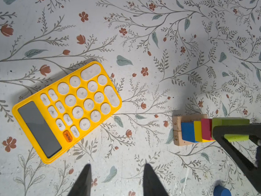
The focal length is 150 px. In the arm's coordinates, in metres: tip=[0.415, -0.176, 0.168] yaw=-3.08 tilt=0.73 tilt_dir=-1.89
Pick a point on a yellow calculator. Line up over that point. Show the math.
Yellow calculator: pixel (67, 110)
Going straight down, the gripper lands at: (84, 142)
Error right in the picture ≈ -0.029 m
Error up in the picture ≈ 0.044 m
Picture right, in the arm's axes = (cos(yaw), sin(yaw)) = (cos(-3.08), sin(-3.08)) = (-0.998, -0.062)
Picture up, in the arm's axes = (-sin(yaw), cos(yaw)) = (0.062, -0.998)
Move = error right × picture right + error up × picture up = -0.029 × (-0.998, -0.062) + 0.044 × (0.062, -0.998) = (0.032, -0.042) m
Target = tip + move = (0.415, -0.176) + (0.032, -0.042) = (0.447, -0.218) m
Length of the move = √(0.032² + (-0.042)²) = 0.053 m
Lined up to begin with (within 0.02 m)? 0.053 ≥ 0.02, so no
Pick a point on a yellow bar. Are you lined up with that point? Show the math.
Yellow bar: pixel (198, 131)
Going straight down, the gripper lands at: (84, 142)
Error right in the picture ≈ 0.174 m
Error up in the picture ≈ 0.012 m
Picture right, in the arm's axes = (cos(yaw), sin(yaw)) = (cos(-3.08), sin(-3.08)) = (-0.998, -0.062)
Picture up, in the arm's axes = (-sin(yaw), cos(yaw)) = (0.062, -0.998)
Move = error right × picture right + error up × picture up = 0.174 × (-0.998, -0.062) + 0.012 × (0.062, -0.998) = (-0.173, -0.023) m
Target = tip + move = (0.415, -0.176) + (-0.173, -0.023) = (0.242, -0.199) m
Length of the move = √((-0.173)² + (-0.023)²) = 0.175 m
Lined up (within 0.02 m)? 0.175 ≥ 0.02, so no
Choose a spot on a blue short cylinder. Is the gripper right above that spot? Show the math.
Blue short cylinder: pixel (222, 195)
Going straight down, the gripper lands at: (84, 142)
Error right in the picture ≈ 0.264 m
Error up in the picture ≈ -0.104 m
Picture right, in the arm's axes = (cos(yaw), sin(yaw)) = (cos(-3.08), sin(-3.08)) = (-0.998, -0.062)
Picture up, in the arm's axes = (-sin(yaw), cos(yaw)) = (0.062, -0.998)
Move = error right × picture right + error up × picture up = 0.264 × (-0.998, -0.062) + (-0.104) × (0.062, -0.998) = (-0.270, 0.087) m
Target = tip + move = (0.415, -0.176) + (-0.270, 0.087) = (0.145, -0.089) m
Length of the move = √((-0.270)² + 0.087²) = 0.284 m
Lined up (within 0.02 m)? 0.284 ≥ 0.02, so no
